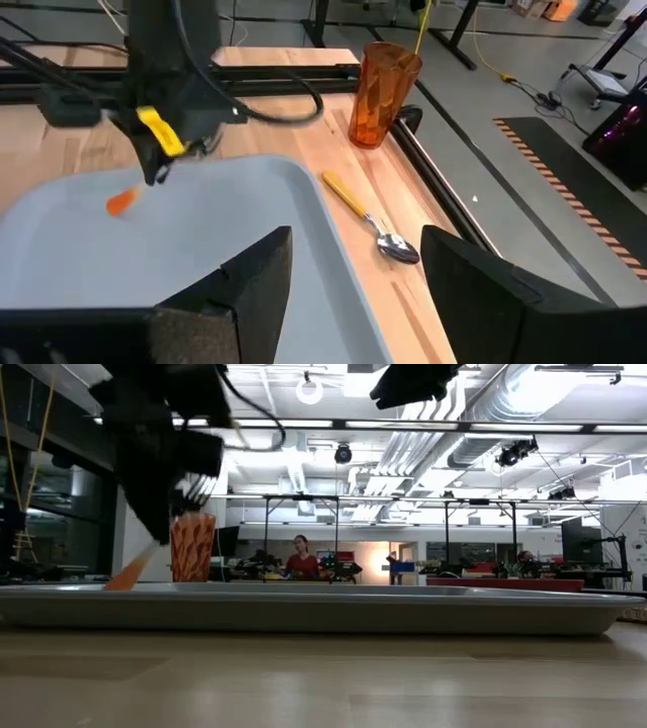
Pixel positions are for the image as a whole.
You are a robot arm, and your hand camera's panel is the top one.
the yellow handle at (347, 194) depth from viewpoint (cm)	48.6
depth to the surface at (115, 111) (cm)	29.1
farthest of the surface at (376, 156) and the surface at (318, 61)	surface at (318, 61)
